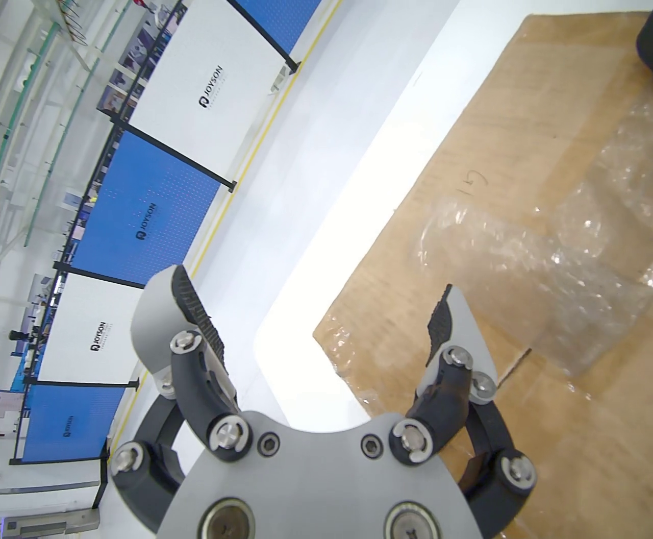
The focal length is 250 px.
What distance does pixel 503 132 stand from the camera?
6.16 inches

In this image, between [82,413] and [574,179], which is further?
[82,413]

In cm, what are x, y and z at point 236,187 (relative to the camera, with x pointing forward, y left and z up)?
(262.4, 86.2, 94.8)

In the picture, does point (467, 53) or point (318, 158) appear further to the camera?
point (318, 158)

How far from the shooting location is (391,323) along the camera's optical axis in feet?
0.550

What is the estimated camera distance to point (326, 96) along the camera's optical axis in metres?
1.949

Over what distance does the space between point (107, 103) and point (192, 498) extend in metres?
4.281

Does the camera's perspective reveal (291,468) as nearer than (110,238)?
Yes

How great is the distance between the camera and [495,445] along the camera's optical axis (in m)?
0.068

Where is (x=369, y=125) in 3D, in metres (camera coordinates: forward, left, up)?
(1.502, -0.331, 0.934)

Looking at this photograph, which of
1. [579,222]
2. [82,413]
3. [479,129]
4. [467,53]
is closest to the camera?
[579,222]

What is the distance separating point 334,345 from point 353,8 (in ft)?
10.580

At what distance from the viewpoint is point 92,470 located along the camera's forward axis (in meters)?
3.075

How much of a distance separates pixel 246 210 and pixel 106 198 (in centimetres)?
129.0

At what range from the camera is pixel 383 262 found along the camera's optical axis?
7.36 inches

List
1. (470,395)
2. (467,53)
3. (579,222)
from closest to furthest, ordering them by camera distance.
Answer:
1. (470,395)
2. (579,222)
3. (467,53)

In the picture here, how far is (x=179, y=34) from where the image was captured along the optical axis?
6.325 ft

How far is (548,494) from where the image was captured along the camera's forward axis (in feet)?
0.309

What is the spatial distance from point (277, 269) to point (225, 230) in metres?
1.125

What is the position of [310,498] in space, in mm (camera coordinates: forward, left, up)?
(48, 1, -46)

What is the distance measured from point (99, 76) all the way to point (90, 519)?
5812 mm

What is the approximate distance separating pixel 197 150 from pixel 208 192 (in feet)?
1.384

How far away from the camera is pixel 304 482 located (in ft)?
0.164
